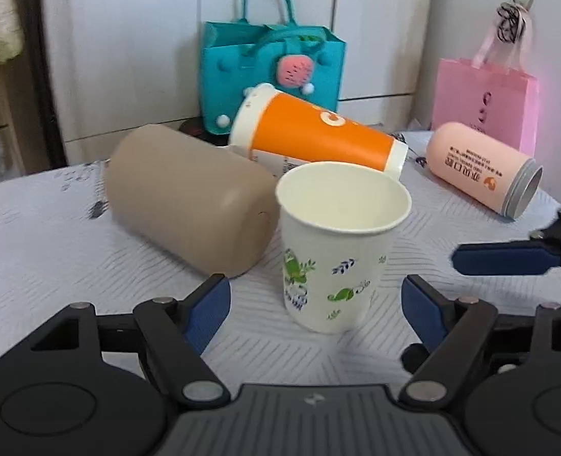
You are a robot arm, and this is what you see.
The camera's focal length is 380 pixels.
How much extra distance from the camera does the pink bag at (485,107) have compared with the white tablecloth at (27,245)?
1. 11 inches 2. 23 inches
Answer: 2.
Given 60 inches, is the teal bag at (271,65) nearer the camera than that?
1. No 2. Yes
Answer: 2.
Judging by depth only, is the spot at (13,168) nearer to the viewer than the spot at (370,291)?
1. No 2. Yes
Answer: 1.
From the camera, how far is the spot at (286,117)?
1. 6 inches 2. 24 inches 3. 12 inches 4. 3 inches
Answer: 3.
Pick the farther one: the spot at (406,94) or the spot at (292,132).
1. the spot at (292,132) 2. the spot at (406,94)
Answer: 2.
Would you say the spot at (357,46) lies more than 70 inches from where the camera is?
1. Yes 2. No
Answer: 2.
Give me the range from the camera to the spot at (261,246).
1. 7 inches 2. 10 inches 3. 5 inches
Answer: 2.
